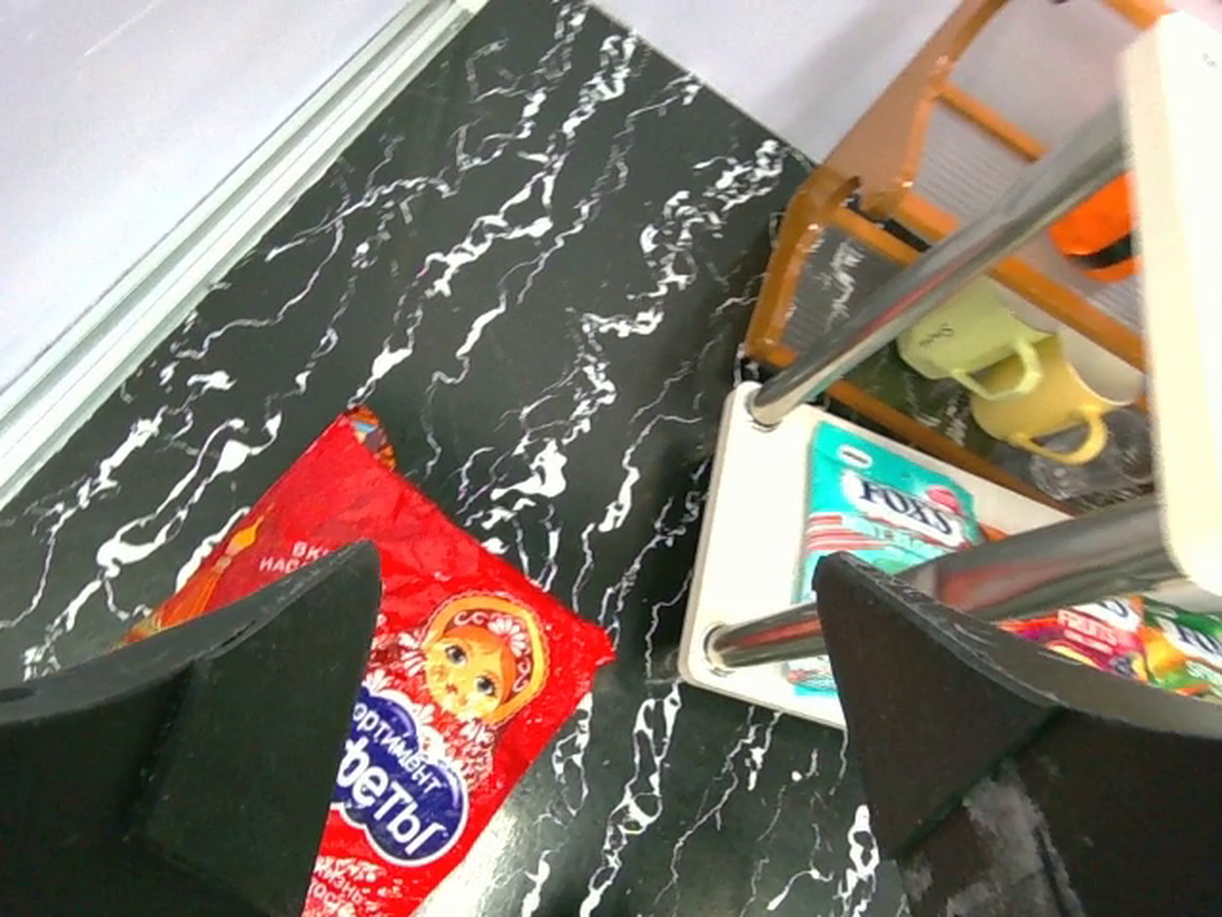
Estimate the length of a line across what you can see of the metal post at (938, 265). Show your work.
Actual span ≈ 2.3 cm
Edge pixels: (928, 251), (958, 291)
Apparent span = sqrt((958 - 928)^2 + (291 - 251)^2) = 50 px
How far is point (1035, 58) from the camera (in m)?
0.494
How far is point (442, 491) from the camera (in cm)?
46.2
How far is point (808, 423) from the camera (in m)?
0.496
